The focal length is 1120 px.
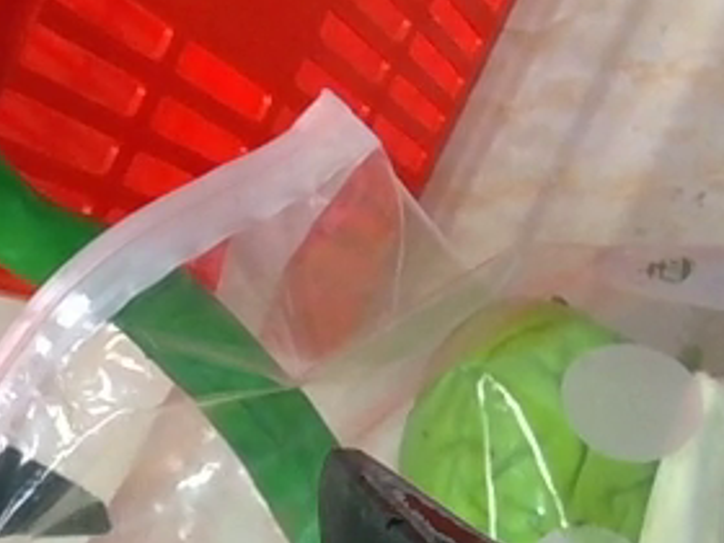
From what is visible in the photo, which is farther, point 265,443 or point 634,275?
point 634,275

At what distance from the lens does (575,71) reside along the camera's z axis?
0.407m

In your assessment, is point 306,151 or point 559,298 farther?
point 559,298

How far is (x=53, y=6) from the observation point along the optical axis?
225mm

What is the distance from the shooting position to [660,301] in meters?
0.258

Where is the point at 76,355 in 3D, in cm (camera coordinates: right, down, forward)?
(-5.2, 1.5, 19.9)

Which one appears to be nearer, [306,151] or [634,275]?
[306,151]

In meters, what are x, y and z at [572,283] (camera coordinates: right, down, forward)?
(0.046, 0.003, 0.270)

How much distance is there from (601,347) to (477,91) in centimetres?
19.1

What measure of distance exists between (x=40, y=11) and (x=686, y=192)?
23.0 cm

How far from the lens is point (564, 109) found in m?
0.405

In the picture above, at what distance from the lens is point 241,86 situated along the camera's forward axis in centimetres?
29.7

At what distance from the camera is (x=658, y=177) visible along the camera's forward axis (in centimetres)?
38.3

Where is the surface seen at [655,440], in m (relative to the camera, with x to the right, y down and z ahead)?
(0.056, 0.034, 0.237)

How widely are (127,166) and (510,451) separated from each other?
0.359 ft

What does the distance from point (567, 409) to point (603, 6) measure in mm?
209

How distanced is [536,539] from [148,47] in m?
0.137

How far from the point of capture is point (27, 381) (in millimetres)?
201

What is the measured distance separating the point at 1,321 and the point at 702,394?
352 mm

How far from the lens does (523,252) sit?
387mm

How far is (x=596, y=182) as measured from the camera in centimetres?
39.2
